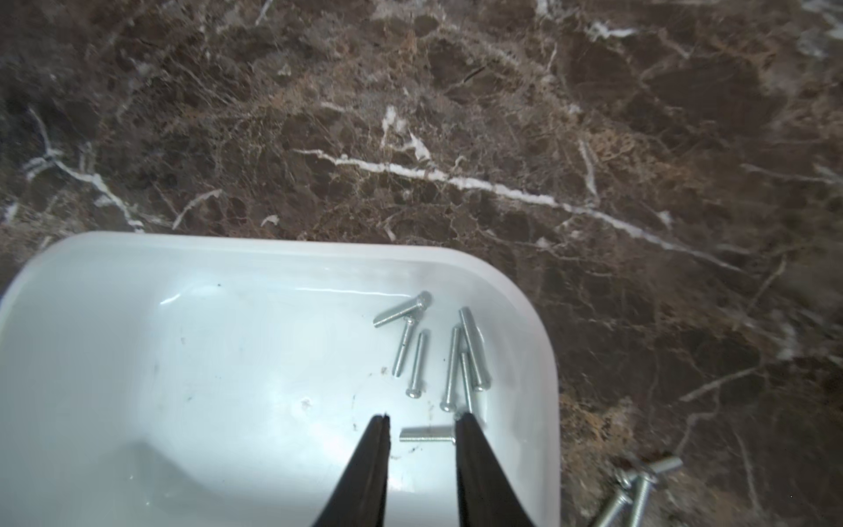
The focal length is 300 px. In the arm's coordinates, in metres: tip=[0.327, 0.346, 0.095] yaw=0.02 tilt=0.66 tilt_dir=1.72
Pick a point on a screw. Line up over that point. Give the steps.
Screw: at (417, 304)
Going straight down, the gripper lands at: (432, 385)
Offset right in the image: about -0.009 m
Offset up in the image: about 0.044 m
Image right, in the arm's axes = (cos(yaw), sin(yaw)) = (cos(0.02), sin(0.02)) = (1.000, 0.020)
Image up, in the arm's axes = (-sin(yaw), cos(yaw)) = (-0.020, 1.000)
Move = offset right * image right + offset up * image up = -0.009 * (1.000, 0.020) + 0.044 * (-0.020, 1.000) = (-0.010, 0.044) m
Goal = tip + move = (0.327, 0.346) + (-0.010, 0.044) = (0.317, 0.390) m
Distance to move = sqrt((-0.010)^2 + 0.044^2) = 0.045 m
Lined up already (within 0.02 m)? 0.045 >= 0.02, so no
